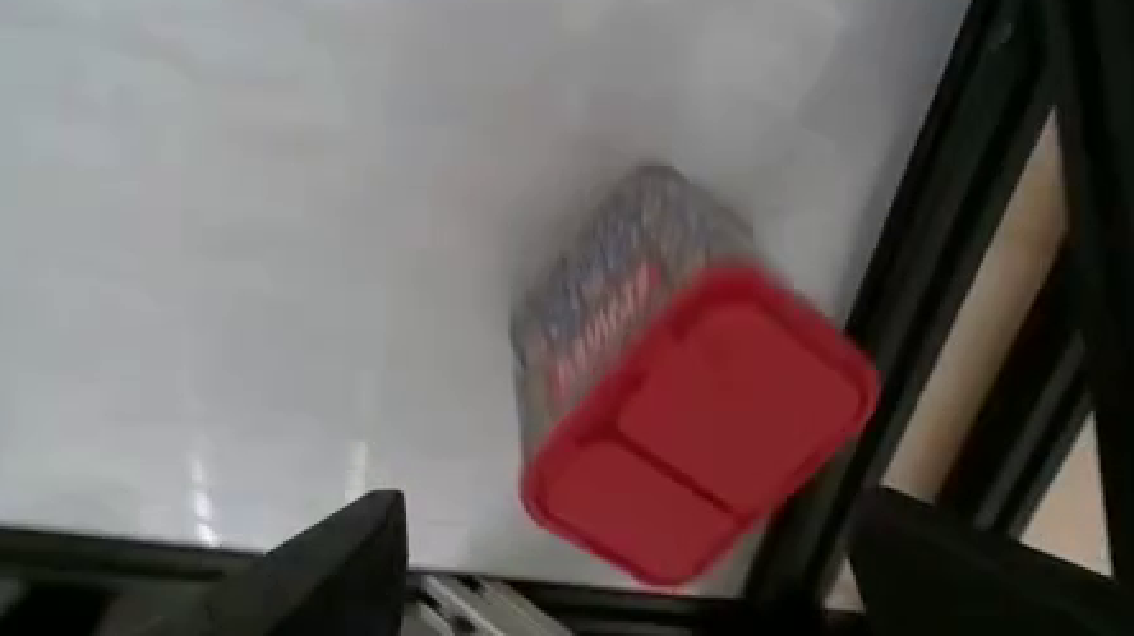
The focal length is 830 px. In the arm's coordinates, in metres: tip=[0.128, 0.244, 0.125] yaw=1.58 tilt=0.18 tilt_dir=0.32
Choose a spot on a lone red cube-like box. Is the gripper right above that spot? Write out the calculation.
Lone red cube-like box: at (690, 420)
Spot straight below the gripper: (605, 351)
Gap right in the image ≈ 0.016 m
Gap up in the image ≈ -0.012 m
Image right, in the arm's axes = (cos(yaw), sin(yaw)) = (cos(1.58), sin(1.58)) = (-0.009, 1.000)
Image up, in the arm's axes = (-sin(yaw), cos(yaw)) = (-1.000, -0.009)
Move = gap right · image right + gap up · image up = 0.016 · (-0.009, 1.000) + (-0.012) · (-1.000, -0.009) = (0.012, 0.016) m
New position = tip + move = (0.128, 0.244) + (0.012, 0.016) = (0.140, 0.260) m
Distance to move = √(0.012² + 0.016²) = 0.02000 m
Lined up (within 0.02 m)? 0.02000 ≥ 0.02, so no
